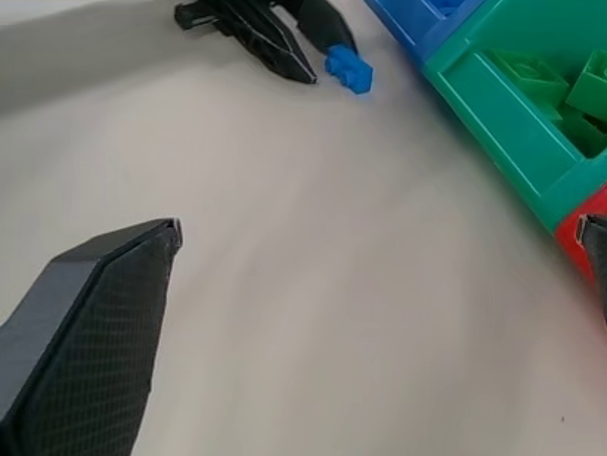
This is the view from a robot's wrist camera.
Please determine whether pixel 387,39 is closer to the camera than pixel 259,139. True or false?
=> False.
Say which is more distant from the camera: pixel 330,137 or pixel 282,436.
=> Pixel 330,137.
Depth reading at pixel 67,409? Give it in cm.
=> 6.7 centimeters.
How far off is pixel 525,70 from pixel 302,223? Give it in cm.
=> 13.8 centimeters.
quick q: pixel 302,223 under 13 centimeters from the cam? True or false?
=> False.
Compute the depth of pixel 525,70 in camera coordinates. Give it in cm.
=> 27.7 centimeters.
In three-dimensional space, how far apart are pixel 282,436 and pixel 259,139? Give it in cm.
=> 14.9 centimeters.
